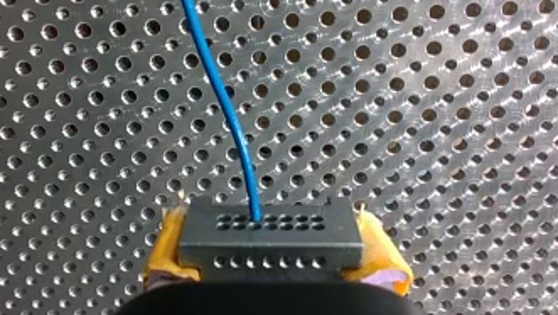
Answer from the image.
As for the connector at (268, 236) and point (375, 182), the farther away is point (375, 182).
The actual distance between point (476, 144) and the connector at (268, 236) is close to 240 millimetres.
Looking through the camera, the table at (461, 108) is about 313 millimetres away.
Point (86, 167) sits 324 millimetres from the camera.
